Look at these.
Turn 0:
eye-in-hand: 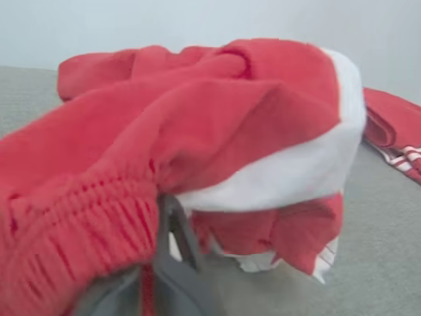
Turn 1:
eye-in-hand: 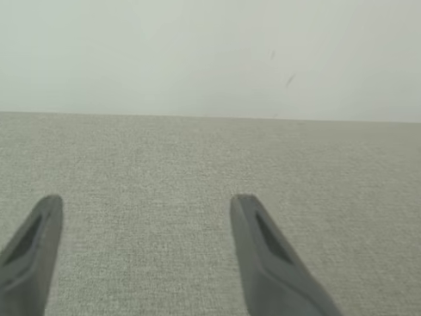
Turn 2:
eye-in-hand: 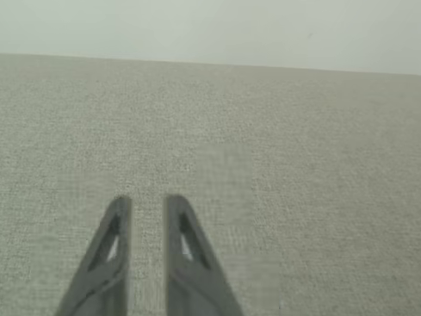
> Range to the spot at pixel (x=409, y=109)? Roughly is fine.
41 cm
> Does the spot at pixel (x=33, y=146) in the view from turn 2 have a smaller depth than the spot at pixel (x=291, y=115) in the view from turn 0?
no
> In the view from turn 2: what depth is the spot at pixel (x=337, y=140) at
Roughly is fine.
33 cm
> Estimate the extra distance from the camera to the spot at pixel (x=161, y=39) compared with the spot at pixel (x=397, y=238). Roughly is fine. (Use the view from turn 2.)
38 cm
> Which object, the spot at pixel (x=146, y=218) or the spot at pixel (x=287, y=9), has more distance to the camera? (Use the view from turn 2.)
the spot at pixel (x=287, y=9)
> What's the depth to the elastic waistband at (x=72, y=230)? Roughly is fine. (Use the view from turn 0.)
8 cm
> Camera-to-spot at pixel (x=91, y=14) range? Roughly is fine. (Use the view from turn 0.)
55 cm
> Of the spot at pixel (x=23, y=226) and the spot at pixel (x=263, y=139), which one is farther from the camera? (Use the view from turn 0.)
the spot at pixel (x=263, y=139)
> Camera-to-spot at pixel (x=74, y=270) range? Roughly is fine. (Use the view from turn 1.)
23 cm
